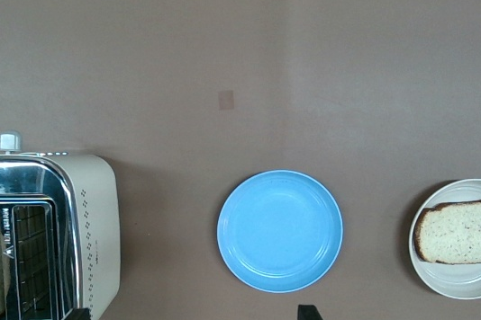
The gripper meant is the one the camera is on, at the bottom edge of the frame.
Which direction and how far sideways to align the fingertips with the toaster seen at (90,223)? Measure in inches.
Maybe 5.8 inches to the left.
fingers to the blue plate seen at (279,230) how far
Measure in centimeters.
The gap is 41.5 centimeters.
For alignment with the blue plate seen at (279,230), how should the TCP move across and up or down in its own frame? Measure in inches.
Move the gripper 4.2 inches to the right and 2.0 inches down.
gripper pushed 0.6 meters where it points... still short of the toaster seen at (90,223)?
No
